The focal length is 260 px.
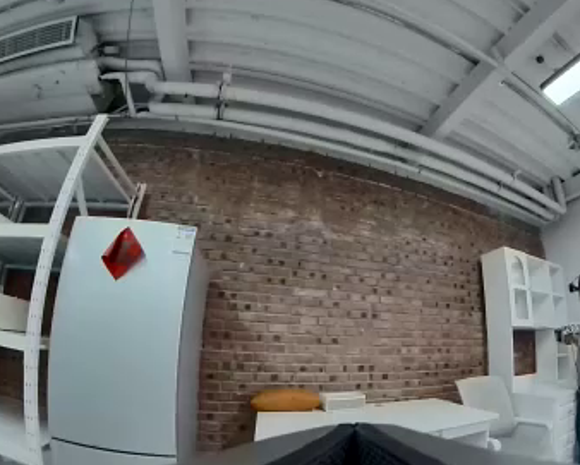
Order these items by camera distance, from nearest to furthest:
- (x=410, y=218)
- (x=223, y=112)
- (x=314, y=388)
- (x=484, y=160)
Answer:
(x=314, y=388) → (x=223, y=112) → (x=410, y=218) → (x=484, y=160)

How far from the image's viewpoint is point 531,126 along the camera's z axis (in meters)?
1.754

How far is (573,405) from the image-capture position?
852 mm

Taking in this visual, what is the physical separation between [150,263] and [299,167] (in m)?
1.367

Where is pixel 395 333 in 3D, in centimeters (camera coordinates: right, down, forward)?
(71.6, 68.8, 158.8)

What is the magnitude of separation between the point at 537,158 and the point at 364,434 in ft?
10.934

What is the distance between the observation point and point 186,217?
1.743m

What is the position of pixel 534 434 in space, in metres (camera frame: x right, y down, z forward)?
(1.575, 1.280, 0.868)

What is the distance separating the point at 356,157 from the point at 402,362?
5.512 feet

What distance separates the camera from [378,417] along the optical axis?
1.039 m

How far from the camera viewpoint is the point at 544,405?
0.913 meters

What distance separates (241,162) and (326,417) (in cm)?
176.8

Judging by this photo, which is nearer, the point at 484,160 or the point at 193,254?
the point at 193,254

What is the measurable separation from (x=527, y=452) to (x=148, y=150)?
3.490m

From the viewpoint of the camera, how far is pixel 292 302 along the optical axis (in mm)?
1594

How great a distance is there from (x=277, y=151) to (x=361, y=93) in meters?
0.817

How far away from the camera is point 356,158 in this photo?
7.099ft

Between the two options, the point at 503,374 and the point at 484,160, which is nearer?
the point at 503,374

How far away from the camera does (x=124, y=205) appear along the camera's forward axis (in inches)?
63.62

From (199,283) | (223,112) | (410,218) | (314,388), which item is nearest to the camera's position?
(199,283)

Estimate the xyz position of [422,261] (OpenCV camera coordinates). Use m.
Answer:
(1.040, 0.199, 1.870)

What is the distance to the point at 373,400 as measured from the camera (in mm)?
1375

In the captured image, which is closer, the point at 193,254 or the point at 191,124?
the point at 193,254
